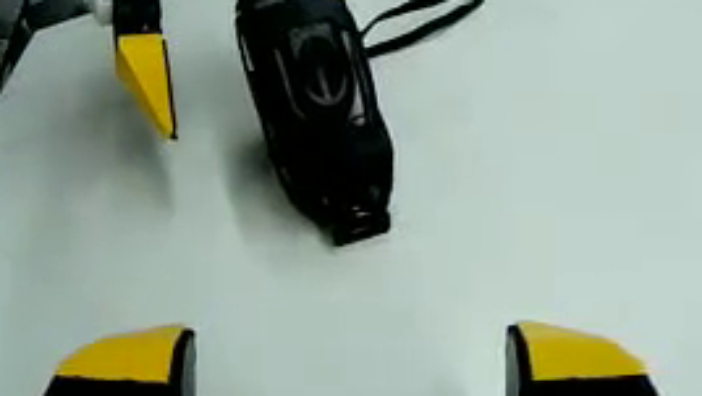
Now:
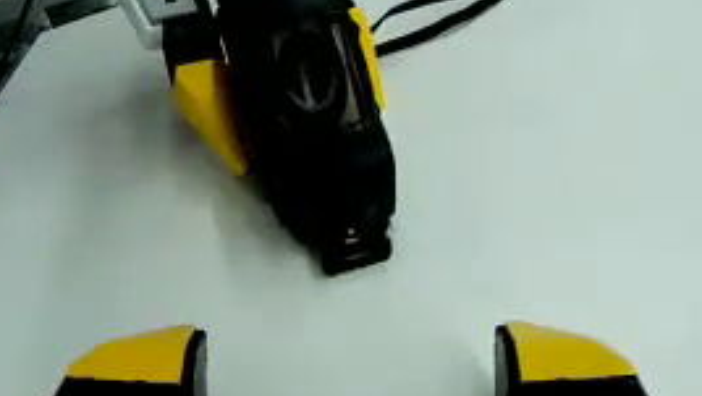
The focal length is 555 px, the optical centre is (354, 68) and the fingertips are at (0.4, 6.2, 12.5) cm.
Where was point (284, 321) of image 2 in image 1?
[287, 311]
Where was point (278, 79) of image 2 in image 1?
[298, 78]
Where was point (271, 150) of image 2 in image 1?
[285, 140]
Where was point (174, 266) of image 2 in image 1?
[180, 256]
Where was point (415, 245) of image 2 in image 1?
[414, 225]
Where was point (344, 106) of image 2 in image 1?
[352, 101]
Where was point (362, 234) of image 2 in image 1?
[368, 209]
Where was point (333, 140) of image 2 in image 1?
[344, 134]
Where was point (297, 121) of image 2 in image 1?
[312, 114]
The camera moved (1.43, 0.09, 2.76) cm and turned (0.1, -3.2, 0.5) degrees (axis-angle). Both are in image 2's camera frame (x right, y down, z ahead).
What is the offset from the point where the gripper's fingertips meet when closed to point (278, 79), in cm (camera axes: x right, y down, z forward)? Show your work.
In image 1: (298, 78)
Lens distortion: small
Without the rotation = (298, 78) rotated by (-0.1, 3.2, -0.5) degrees = (329, 79)
Parallax in x = 329 − 278 = 51 px
Pixels from centre = 329 − 354 = -25 px
Depth = (focal length × move right − pixels from centre × move ahead) / parallax = (555 × 1.43 − (-25) × 2.76) / 51 = (793.65 − (-69)) / 51 = 862.65 / 51 = 16.9 cm
Right of the camera = (x − centre x) × depth / focal length = (278 − 354) × 16.9 / 555 = -2.3 cm
Down from the camera = (y − centre y) × depth / focal length = (79 − 68) × 16.9 / 555 = 0.3 cm
Offset = (right, down, depth) − fingertips = (-2.3, 0.3, 16.9) − (0.4, 6.2, 12.5) = (-2.7, -5.9, 4.4) cm
If I closed now, would that point be between the fingertips? no
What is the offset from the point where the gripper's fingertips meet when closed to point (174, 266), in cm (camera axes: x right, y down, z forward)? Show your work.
In image 1: (180, 256)
Lens distortion: too large to triangulate
Depth by eye ≈ 18.5 cm
Right of the camera ≈ -6.6 cm
Down from the camera ≈ 7.2 cm
Offset = (right, down, depth) − fingertips = (-6.6, 7.2, 18.5) − (0.4, 6.2, 12.5) = (-7.0, 1.0, 6.0) cm
If I closed now, would that point be between the fingertips? no
